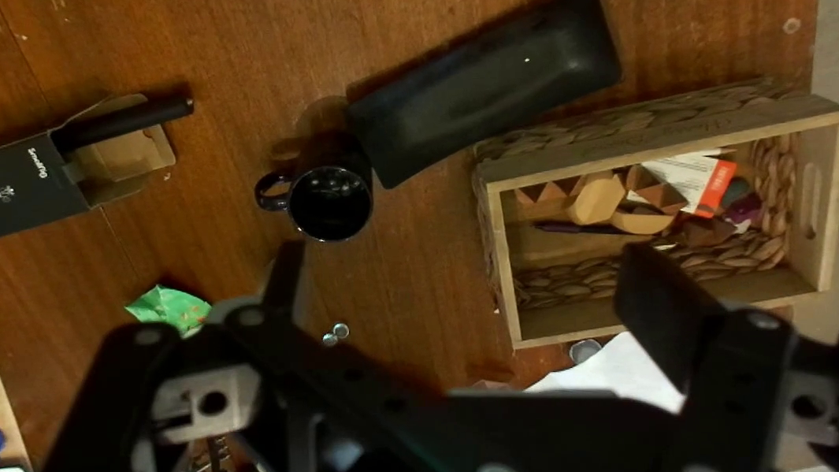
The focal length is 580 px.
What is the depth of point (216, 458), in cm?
74.5
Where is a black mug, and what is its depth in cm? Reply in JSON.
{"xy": [327, 199], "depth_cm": 59.3}
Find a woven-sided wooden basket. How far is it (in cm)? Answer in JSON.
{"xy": [782, 128], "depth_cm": 47.2}
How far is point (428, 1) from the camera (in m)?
0.55
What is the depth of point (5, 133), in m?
0.63
